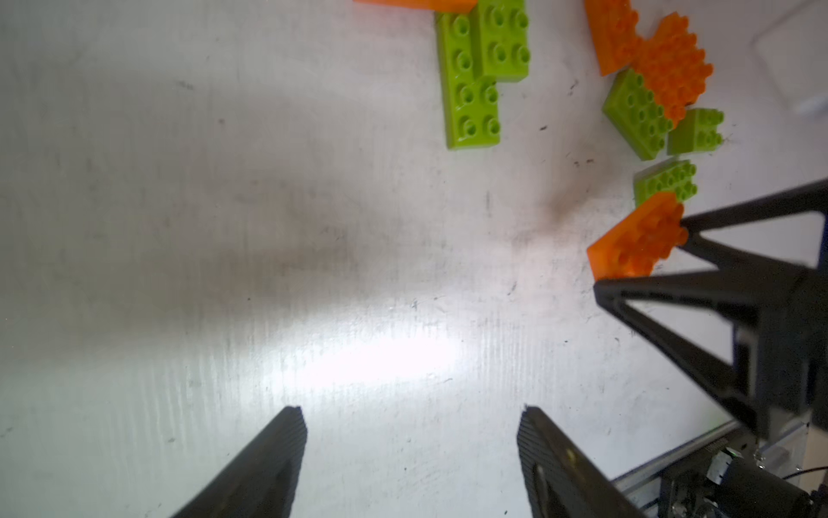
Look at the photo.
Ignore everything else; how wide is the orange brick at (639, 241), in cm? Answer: roughly 3.1 cm
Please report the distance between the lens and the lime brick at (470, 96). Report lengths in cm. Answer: roughly 15.9 cm
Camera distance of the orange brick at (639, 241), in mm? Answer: roughly 177 mm
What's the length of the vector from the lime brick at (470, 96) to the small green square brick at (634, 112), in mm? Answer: roughly 144 mm
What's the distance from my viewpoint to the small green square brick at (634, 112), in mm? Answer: roughly 213 mm
